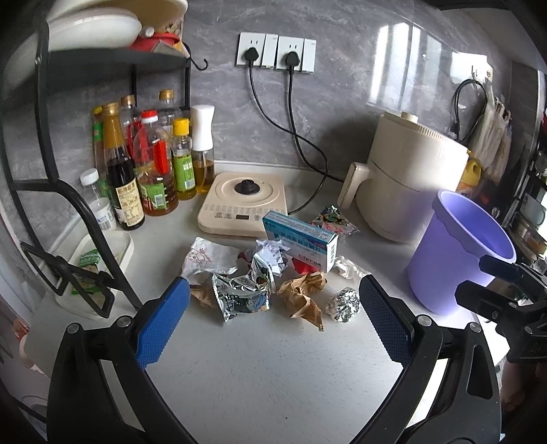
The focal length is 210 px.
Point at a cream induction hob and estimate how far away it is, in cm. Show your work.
Pixel: (244, 207)
Opposite edges: (203, 202), (287, 207)
Apparent size = √((287 - 203)² + (207 - 202)²) = 84 px
Real size ≈ 17.2 cm
Depth = focal length × real size / apparent size = 210 × 17.2 / 84 = 43.0 cm
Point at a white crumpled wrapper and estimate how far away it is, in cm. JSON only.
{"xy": [205, 258], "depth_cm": 29.5}
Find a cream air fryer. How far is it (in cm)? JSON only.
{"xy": [409, 178], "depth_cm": 32.8}
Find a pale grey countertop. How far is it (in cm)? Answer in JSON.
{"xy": [274, 369], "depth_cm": 20.3}
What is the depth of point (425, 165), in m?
0.300
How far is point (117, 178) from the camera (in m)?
0.293
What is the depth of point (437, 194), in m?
0.264
